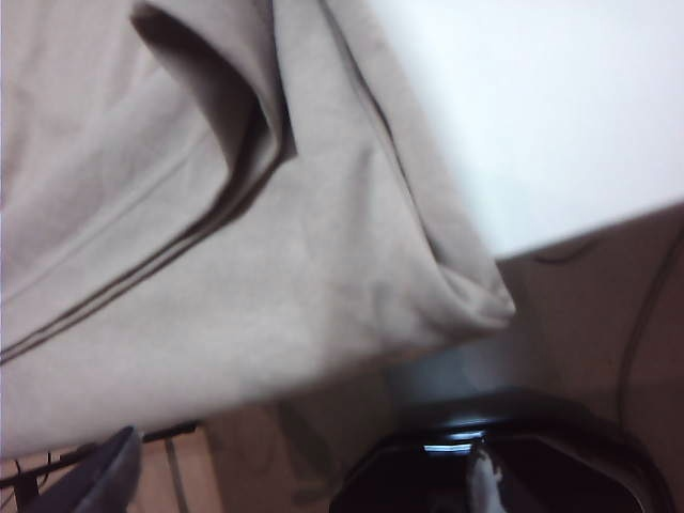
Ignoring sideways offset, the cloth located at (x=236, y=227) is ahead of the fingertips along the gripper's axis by 7.4 cm.
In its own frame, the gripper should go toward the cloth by 2.8 cm left and 0.8 cm up.
